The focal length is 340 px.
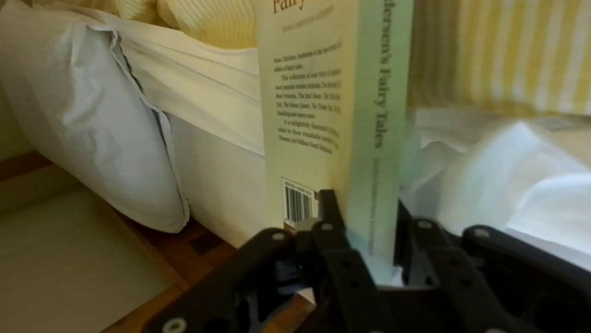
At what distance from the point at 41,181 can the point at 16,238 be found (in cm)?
23.5

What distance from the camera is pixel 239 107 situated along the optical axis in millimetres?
385

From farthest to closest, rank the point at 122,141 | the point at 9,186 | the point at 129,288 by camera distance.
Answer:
the point at 9,186
the point at 129,288
the point at 122,141

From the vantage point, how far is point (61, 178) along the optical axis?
4.005ft

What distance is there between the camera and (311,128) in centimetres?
16.8

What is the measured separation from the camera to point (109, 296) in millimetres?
792

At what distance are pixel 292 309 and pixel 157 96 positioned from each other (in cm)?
40.0

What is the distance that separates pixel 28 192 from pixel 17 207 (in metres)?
0.062

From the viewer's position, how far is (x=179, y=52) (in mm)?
416

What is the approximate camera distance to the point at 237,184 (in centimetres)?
52.5

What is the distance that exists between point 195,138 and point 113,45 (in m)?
0.186

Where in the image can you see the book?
[334, 115]

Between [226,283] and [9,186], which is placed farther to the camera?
[9,186]

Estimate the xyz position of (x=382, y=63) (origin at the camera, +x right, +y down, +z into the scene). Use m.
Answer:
(0.029, -0.036, 0.117)

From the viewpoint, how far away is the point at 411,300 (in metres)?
0.091

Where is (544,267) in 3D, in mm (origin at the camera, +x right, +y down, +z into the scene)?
(73, 29, 100)

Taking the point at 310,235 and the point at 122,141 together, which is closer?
the point at 310,235

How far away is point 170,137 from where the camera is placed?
660 millimetres
